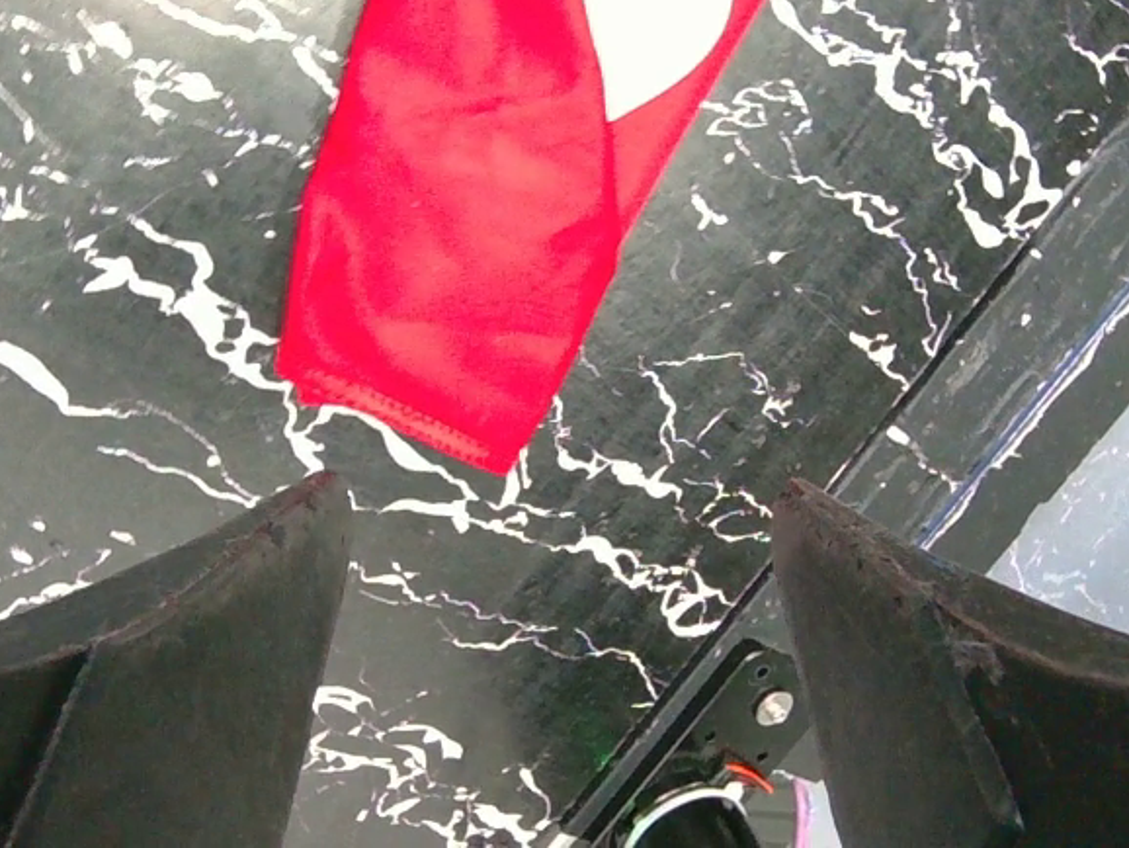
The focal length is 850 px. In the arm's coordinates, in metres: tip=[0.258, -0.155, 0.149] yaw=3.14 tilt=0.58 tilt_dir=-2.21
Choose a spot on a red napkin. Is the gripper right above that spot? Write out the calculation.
Red napkin: pixel (491, 165)
Where the gripper would land: (420, 302)
Error right in the image ≈ 0.022 m
Error up in the image ≈ 0.039 m
Image right, in the arm's axes = (cos(yaw), sin(yaw)) = (cos(3.14), sin(3.14)) = (-1.000, 0.002)
Image up, in the arm's axes = (-sin(yaw), cos(yaw)) = (-0.002, -1.000)
Move = error right × image right + error up × image up = 0.022 × (-1.000, 0.002) + 0.039 × (-0.002, -1.000) = (-0.022, -0.039) m
Goal = tip + move = (0.258, -0.155) + (-0.022, -0.039) = (0.236, -0.194) m
Length of the move = √((-0.022)² + (-0.039)²) = 0.045 m
Lined up (within 0.02 m)? 0.045 ≥ 0.02, so no
